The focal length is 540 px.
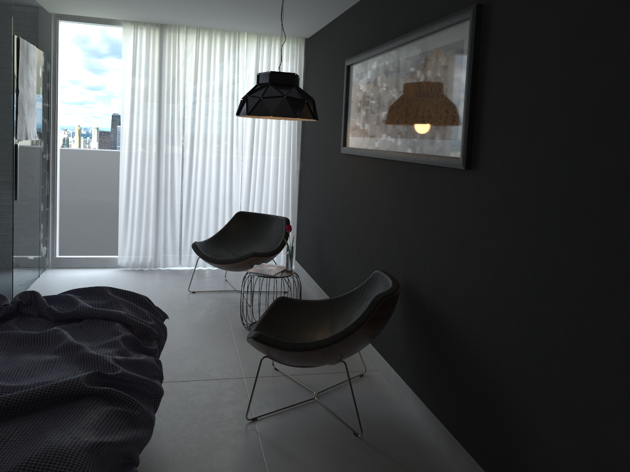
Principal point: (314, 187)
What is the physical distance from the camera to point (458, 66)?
2.55 m

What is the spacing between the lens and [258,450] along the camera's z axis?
2488mm

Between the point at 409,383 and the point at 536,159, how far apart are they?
158cm

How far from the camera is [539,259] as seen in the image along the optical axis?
6.42 feet

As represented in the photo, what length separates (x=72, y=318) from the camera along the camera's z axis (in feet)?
7.91

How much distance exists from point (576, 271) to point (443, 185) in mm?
974

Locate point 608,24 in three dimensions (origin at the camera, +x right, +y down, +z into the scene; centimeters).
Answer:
(90, -50, 167)

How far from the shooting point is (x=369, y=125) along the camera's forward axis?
374 cm

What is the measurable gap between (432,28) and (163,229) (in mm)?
3794

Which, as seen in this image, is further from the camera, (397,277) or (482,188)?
(397,277)

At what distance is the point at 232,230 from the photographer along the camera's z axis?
525 centimetres

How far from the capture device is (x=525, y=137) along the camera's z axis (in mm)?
2056

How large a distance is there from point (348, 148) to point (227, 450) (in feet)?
7.54

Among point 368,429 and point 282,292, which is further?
point 282,292

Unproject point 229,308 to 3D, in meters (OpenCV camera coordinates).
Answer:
(-0.71, 1.00, 4.50)

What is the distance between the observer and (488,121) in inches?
90.9

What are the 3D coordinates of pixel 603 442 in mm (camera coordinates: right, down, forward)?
(870, 771, 1640)

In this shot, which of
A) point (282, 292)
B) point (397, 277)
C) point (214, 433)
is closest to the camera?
point (214, 433)

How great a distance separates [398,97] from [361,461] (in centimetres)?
197

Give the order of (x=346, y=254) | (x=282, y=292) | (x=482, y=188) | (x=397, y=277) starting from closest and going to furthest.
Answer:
(x=482, y=188)
(x=397, y=277)
(x=346, y=254)
(x=282, y=292)

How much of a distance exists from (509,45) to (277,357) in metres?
1.80

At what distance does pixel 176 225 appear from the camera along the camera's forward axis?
5659 millimetres

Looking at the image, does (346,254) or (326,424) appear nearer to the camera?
(326,424)
